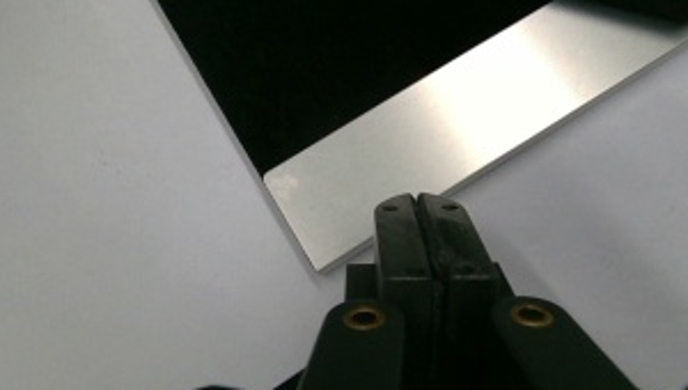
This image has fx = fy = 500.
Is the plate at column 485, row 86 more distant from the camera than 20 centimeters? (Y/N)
N

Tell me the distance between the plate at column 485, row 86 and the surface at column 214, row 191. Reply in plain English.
The vector from the plate at column 485, row 86 to the surface at column 214, row 191 has a length of 7.7 centimeters.

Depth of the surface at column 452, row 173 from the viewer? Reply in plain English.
The range from the camera to the surface at column 452, row 173 is 12.6 centimeters.

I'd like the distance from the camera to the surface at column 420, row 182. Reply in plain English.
From where the picture was taken, the surface at column 420, row 182 is about 12.6 centimeters away.

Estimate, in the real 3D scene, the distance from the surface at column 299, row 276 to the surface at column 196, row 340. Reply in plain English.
The real-world distance between the surface at column 299, row 276 and the surface at column 196, row 340 is approximately 3.0 centimeters.

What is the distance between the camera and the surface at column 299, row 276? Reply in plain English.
The estimated depth of the surface at column 299, row 276 from the camera is 12.6 centimeters.

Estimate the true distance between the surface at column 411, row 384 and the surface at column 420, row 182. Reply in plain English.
Measured in 3D, the distance from the surface at column 411, row 384 to the surface at column 420, row 182 is 6.0 centimeters.

